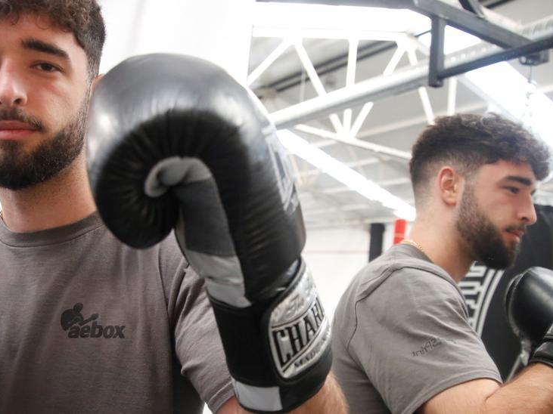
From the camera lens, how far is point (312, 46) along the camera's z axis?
5.51m

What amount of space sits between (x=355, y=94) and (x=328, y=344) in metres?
3.51

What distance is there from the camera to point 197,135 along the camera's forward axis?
0.56 meters

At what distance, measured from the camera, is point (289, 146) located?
7282mm

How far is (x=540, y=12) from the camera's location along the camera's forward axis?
4.37 metres

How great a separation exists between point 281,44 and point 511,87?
6.19 feet

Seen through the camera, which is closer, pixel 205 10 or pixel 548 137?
pixel 205 10

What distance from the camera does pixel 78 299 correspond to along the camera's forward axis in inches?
35.3

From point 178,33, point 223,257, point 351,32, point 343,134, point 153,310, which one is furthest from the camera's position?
point 343,134

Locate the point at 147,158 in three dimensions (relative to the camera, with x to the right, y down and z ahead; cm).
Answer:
(-12, -5, 56)

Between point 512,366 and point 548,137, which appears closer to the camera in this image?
point 512,366

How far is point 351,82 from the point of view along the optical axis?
4469 mm

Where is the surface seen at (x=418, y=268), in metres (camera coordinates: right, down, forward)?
(0.32, 0.14, 1.31)

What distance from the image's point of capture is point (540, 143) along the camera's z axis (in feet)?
5.56

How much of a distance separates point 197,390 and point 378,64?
5.13m

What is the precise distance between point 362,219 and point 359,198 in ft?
4.98

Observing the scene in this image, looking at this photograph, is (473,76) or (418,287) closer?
(418,287)

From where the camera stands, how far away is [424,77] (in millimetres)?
3524

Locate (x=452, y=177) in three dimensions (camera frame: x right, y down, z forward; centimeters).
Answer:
(48, -8, 162)

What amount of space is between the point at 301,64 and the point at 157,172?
5.69 meters

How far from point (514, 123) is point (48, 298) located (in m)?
1.36

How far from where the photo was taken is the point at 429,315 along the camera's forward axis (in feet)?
3.96

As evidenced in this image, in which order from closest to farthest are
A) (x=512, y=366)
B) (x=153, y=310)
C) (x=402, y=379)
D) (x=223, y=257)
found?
(x=223, y=257), (x=153, y=310), (x=402, y=379), (x=512, y=366)
